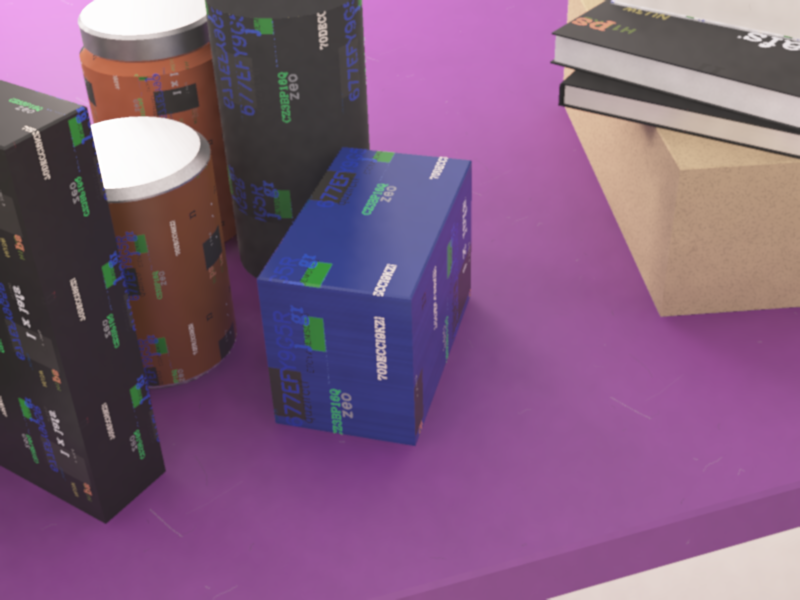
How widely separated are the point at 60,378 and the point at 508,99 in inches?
17.46

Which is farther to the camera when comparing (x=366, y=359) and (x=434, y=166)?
(x=434, y=166)

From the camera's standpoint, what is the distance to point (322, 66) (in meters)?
0.52

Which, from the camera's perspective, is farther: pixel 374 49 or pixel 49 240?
pixel 374 49

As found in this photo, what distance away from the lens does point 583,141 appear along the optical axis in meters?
0.70

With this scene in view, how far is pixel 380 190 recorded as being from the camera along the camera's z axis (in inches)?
19.84

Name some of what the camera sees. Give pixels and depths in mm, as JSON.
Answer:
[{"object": "box", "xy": [369, 294], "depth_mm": 439}]

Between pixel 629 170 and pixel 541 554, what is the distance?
0.802 ft

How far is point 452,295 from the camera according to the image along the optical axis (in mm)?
521

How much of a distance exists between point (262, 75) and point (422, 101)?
0.871 ft

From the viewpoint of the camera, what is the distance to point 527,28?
0.87 m

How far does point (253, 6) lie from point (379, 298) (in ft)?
0.51

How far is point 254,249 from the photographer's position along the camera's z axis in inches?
22.87

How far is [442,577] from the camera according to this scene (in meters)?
0.42

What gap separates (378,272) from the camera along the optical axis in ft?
1.48

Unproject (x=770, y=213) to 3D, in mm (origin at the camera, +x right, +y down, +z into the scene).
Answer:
(177, -41, 522)

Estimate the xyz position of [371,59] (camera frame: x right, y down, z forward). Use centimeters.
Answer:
(-2.2, -18.2, 82.6)

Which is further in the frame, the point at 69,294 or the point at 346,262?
the point at 346,262
